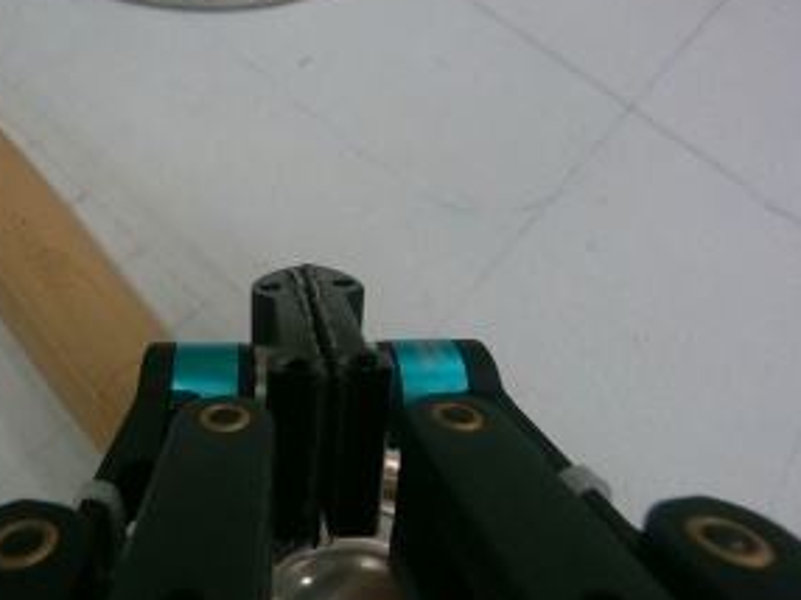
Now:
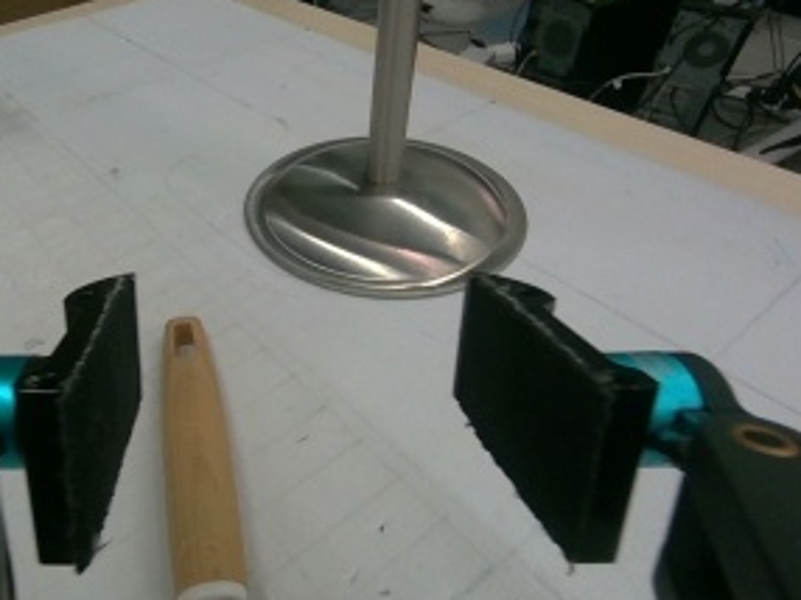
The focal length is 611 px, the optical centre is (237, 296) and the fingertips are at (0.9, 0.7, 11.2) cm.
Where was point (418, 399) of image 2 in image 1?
[237, 177]
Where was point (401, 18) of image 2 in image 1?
out of view
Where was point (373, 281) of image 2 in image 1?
out of view
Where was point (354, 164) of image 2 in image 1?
out of view
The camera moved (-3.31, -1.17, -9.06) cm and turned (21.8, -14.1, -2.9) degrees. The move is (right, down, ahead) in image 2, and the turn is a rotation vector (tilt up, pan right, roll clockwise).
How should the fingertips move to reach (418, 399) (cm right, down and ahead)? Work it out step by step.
Match in image 1: (237, 177)
Lens distortion: small
Corrected for the turn = (237, 177) rotated by (-21.8, 14.1, 2.9) degrees = (392, 418)
Parallax in x = 392 − 418 = -26 px
Pixels from centre = 392 − 237 = 155 px
Depth = (focal length × move right − pixels from centre × move ahead) ÷ parallax = (611 × (-3.31) − 155 × (-9.06)) ÷ (-26) = (-2022.41 − (-1404.3)) ÷ (-26) = -618.11 ÷ (-26) = 23.8 cm
Right of the camera = (x − centre x) × depth ÷ focal length = (418 − 237) × 23.8 ÷ 611 = 7.1 cm
Down from the camera = (y − centre y) × depth ÷ focal length = (399 − 296) × 23.8 ÷ 611 = 4.0 cm
From the fingertips = (right, down, depth) − fingertips = (7.1, 4.0, 23.8) − (0.9, 0.7, 11.2) = (6.2, 3.3, 12.6) cm
Would the fingertips close on that exact spot? no
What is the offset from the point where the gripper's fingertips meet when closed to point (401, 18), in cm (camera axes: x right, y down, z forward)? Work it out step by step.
Match in image 1: out of view, so can't triangulate
Estimated depth ≈ 25.9 cm
Right of the camera = (x − centre x) × depth ÷ focal length = (401 − 237) × 25.9 ÷ 611 = 7.0 cm
Down from the camera = (y − centre y) × depth ÷ focal length = (18 − 296) × 25.9 ÷ 611 = -11.8 cm
From the fingertips = (right, down, depth) − fingertips = (7.0, -11.8, 25.9) − (0.9, 0.7, 11.2) = (6.1, -12.5, 14.7) cm
Would the fingertips close on that exact spot? no
